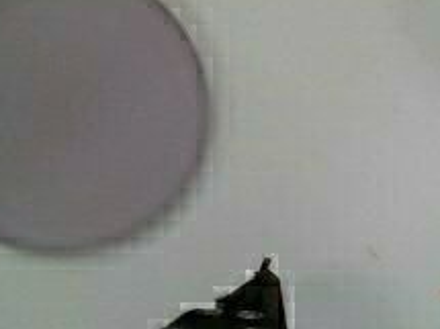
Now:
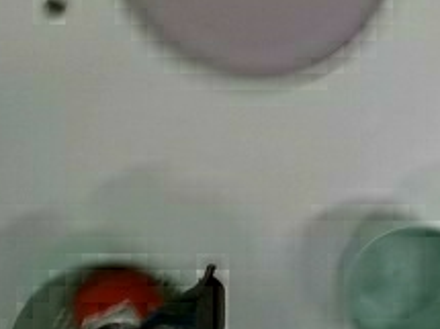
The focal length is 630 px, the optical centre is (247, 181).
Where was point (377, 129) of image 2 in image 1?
out of view
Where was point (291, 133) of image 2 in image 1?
out of view
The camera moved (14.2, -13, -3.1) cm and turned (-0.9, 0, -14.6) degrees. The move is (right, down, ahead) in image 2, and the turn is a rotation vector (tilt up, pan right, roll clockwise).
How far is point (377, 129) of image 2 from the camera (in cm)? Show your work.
Same point in image 1: out of view, so can't triangulate
Estimated depth ≈ 56.5 cm
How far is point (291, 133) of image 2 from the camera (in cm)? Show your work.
Same point in image 1: out of view, so can't triangulate
Estimated depth ≈ 56.3 cm
